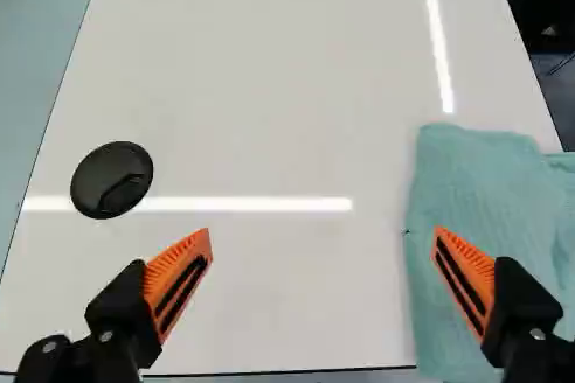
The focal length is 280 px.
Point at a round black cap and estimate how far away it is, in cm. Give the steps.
Pixel: (111, 181)
Edges: (80, 211), (143, 148)
Size in pixels = √((143 - 80)² + (211 - 148)²) = 89 px
Actual size ≈ 9.2 cm
Distance from the camera = focal length · actual size / size in pixels = 280 · 9.2 / 89 = 28.9 cm
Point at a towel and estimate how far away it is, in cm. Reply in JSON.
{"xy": [507, 209], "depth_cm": 25.5}
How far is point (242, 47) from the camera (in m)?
0.36
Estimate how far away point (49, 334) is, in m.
0.25
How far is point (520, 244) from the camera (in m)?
0.24
